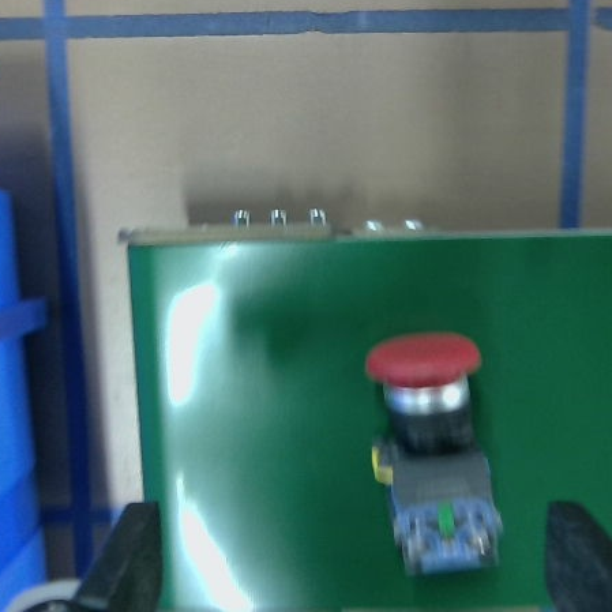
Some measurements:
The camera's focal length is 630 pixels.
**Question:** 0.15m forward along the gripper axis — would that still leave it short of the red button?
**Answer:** no

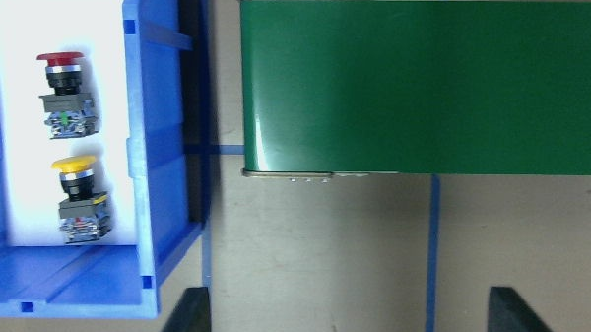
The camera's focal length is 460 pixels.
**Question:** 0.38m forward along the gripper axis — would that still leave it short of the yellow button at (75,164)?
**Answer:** no

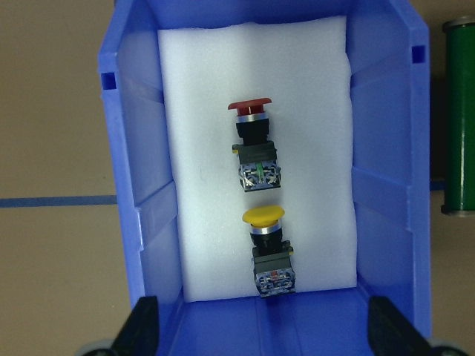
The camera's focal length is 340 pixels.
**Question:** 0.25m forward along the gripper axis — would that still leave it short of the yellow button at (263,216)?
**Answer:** no

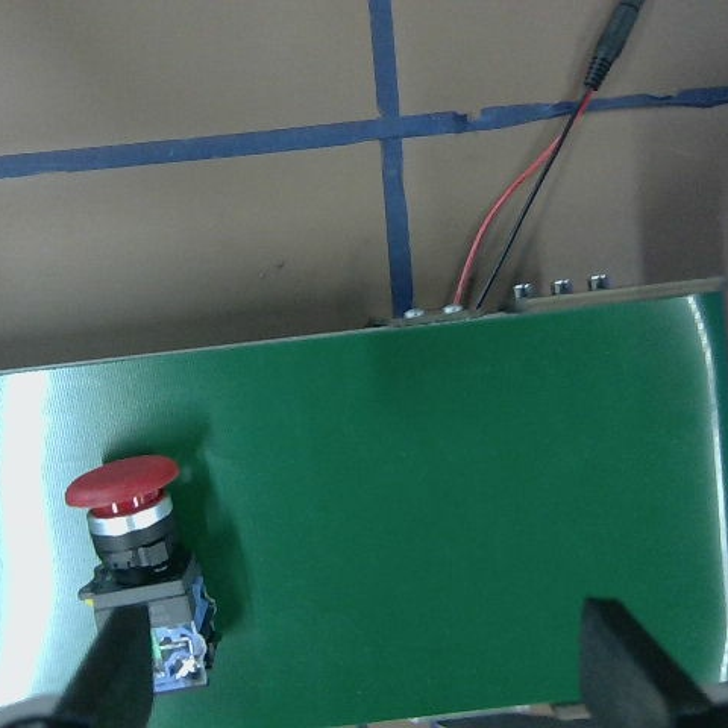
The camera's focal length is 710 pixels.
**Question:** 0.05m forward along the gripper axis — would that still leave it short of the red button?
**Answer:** yes

